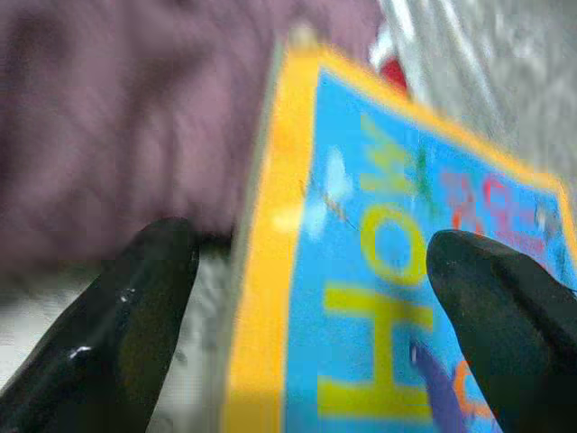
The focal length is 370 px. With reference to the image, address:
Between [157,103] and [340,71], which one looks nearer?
[157,103]

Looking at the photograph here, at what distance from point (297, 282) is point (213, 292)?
3.0cm

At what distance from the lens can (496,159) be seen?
0.19 metres

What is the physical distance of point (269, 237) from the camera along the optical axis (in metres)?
0.10

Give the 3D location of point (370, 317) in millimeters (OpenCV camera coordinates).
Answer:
(23, 30, 109)

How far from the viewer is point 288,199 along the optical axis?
4.34 inches

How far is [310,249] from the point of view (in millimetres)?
108

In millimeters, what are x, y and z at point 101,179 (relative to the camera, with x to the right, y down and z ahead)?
(-44, -8, 85)

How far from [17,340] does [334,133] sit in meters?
0.11

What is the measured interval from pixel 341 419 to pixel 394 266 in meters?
0.05

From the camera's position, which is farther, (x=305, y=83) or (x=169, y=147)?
(x=305, y=83)

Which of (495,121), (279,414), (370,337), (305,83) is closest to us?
(279,414)

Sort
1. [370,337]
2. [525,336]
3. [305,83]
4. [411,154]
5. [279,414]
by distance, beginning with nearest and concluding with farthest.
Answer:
[525,336] → [279,414] → [370,337] → [305,83] → [411,154]

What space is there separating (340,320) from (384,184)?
5.5 centimetres

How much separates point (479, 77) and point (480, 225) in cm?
18.9

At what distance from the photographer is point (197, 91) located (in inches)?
3.96

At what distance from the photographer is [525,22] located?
0.42 metres

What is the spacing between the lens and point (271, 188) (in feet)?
0.35

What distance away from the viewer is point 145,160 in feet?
0.30

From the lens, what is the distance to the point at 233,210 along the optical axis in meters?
0.10

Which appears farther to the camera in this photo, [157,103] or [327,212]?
[327,212]

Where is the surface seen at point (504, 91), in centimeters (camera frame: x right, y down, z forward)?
(17.5, -10.2, 30.0)

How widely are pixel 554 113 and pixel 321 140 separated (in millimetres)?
306
